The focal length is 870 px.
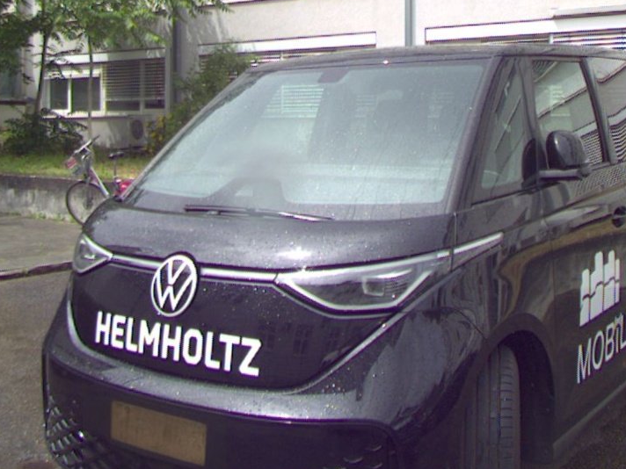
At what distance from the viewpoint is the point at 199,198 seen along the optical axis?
3602 mm

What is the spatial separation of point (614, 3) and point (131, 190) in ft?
34.3

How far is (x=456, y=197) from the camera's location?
10.1ft

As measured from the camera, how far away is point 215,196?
11.5 feet

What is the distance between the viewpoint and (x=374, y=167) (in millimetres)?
5082

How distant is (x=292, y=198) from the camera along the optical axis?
322 cm

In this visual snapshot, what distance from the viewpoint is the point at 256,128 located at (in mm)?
4363

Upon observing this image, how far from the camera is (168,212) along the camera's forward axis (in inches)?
141

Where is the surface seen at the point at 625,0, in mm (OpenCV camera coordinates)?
(4463, -3232, 12433)

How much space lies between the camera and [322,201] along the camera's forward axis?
10.3ft

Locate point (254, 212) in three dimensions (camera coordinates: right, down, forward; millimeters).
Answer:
(-225, -85, 3328)

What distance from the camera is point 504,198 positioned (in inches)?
124

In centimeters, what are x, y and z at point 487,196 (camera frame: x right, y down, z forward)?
(61, -13, 311)
